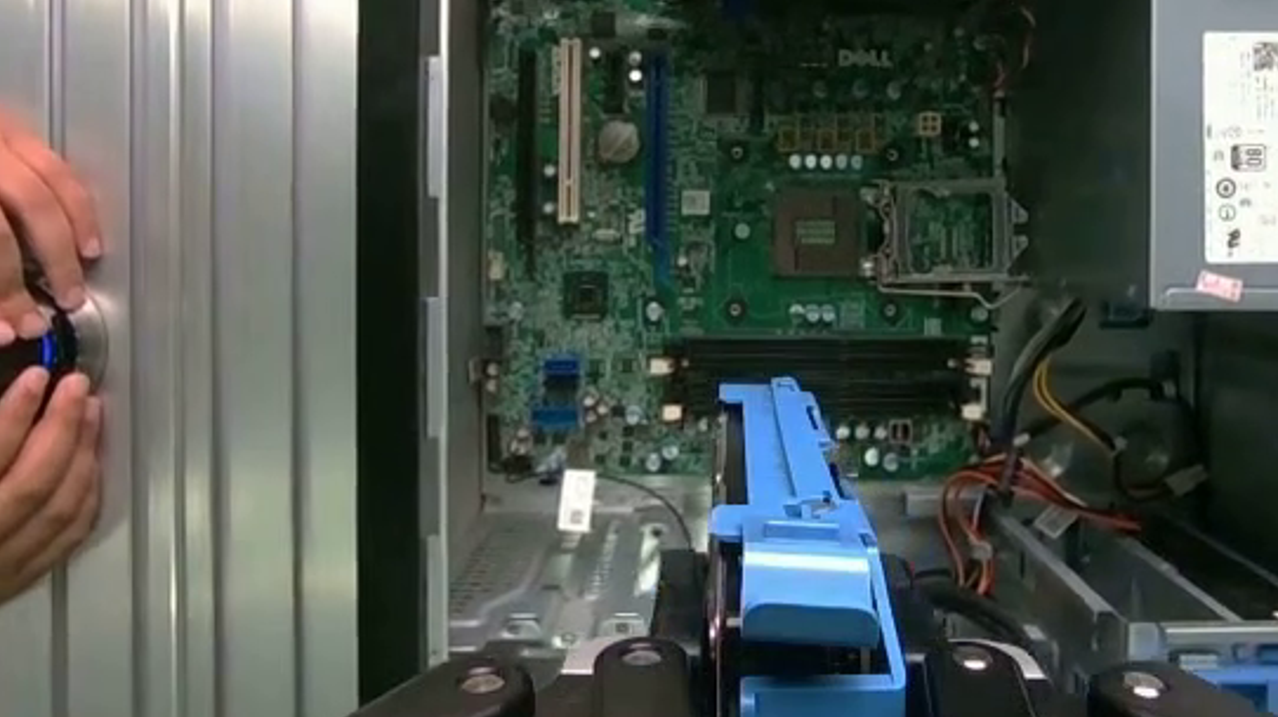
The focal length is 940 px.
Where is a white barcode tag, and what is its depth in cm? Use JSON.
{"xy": [576, 494], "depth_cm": 39.0}
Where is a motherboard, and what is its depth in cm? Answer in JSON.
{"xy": [729, 196], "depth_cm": 44.8}
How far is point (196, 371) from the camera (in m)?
0.458
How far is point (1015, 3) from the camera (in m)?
0.439
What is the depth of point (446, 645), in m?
0.297
